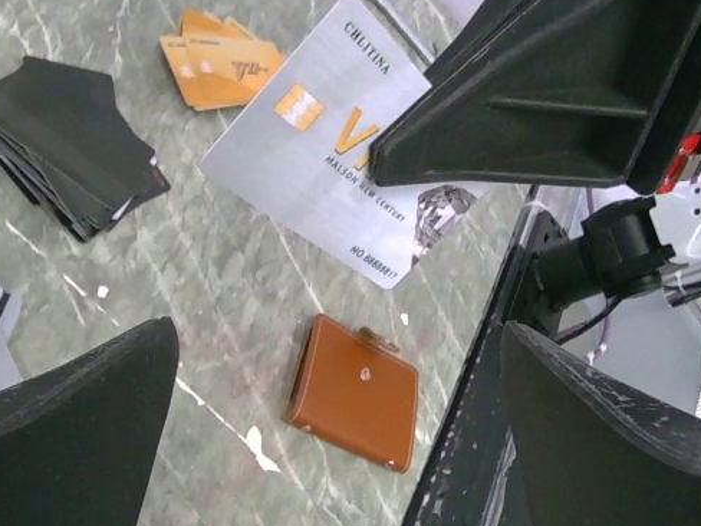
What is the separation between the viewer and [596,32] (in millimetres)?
167

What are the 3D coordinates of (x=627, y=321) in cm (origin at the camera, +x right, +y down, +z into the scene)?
(35.2, 7.4, 78.0)

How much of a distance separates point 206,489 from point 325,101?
0.273 m

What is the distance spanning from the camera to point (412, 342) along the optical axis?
508 millimetres

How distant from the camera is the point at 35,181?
1.107 feet

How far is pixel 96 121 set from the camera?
371mm

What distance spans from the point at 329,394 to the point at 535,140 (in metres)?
0.271

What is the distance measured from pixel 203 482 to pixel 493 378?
0.296 m

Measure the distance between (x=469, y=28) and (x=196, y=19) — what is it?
0.352 meters

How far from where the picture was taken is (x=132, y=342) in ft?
0.403

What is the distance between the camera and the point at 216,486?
1.168ft

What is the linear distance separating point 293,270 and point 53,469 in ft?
1.184

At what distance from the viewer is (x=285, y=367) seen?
0.417 metres

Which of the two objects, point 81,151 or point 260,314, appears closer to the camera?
point 81,151

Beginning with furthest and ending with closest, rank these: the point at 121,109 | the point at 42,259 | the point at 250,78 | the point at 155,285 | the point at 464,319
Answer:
the point at 464,319
the point at 250,78
the point at 121,109
the point at 155,285
the point at 42,259

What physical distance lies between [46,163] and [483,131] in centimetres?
26.5

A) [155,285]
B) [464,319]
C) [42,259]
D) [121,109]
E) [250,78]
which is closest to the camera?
[42,259]

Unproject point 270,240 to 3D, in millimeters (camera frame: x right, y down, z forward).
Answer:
(-57, -16, 447)

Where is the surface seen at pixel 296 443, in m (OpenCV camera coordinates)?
(-0.035, 0.116, 0.402)

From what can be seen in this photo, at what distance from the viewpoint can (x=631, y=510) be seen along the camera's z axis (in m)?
0.077

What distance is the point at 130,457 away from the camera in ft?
0.396

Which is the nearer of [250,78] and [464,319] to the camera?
[250,78]

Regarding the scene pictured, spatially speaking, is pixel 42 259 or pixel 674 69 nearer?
pixel 674 69
